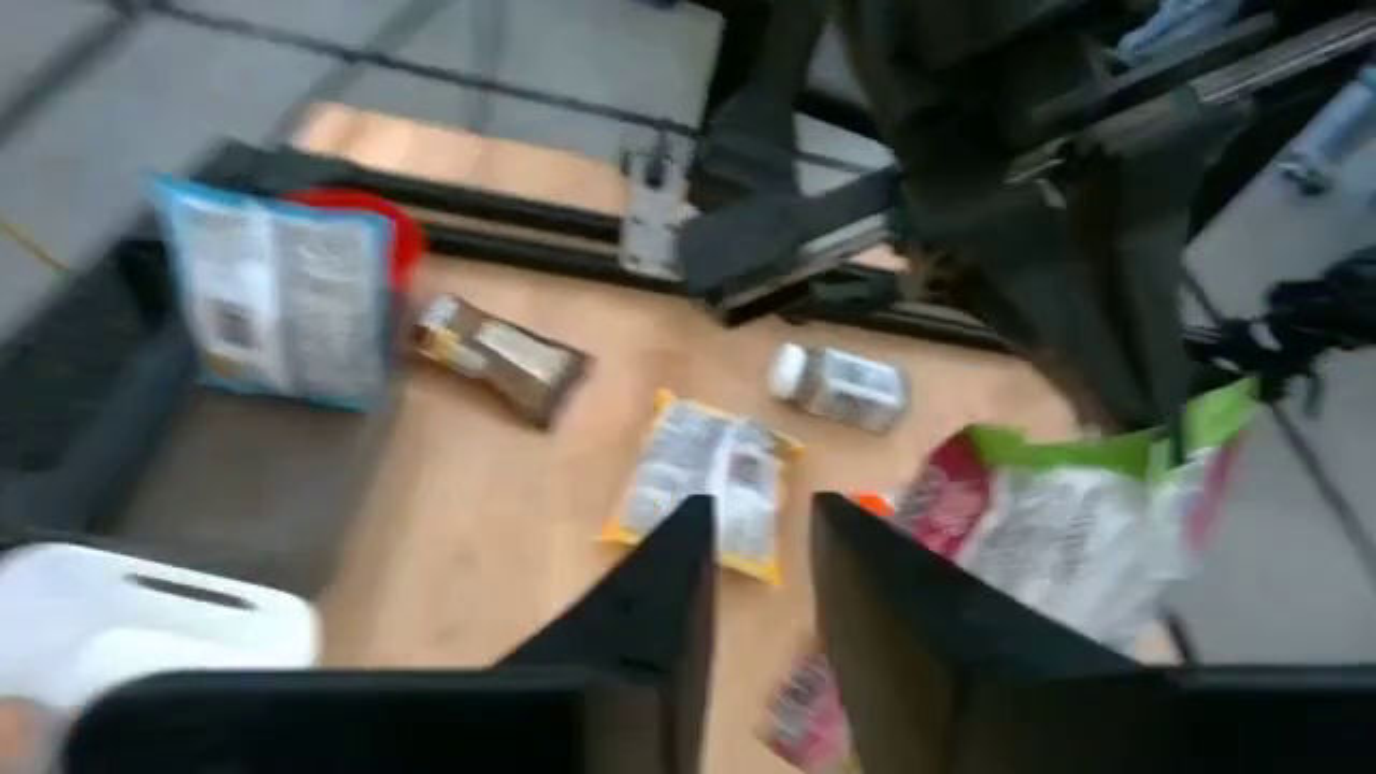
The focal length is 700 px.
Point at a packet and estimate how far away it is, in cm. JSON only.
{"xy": [714, 454], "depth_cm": 46.8}
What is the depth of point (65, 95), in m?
1.775
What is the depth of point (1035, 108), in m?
0.153
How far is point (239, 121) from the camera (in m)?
1.872
